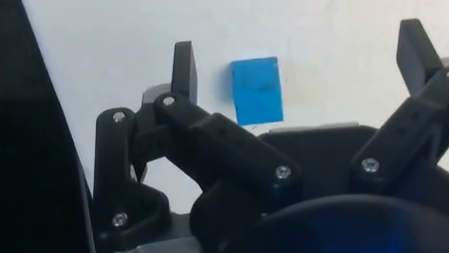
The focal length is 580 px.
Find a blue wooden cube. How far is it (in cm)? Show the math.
Location: (257, 89)
Edge pixels: (253, 59), (259, 123)
Size in pixels = √((259 - 253)² + (123 - 59)²) = 64 px
Physical size ≈ 6.8 cm
Depth = focal length · physical size / size in pixels = 580 · 6.8 / 64 = 61.6 cm
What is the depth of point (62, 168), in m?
1.684
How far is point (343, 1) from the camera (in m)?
0.564
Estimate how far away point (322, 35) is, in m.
0.591
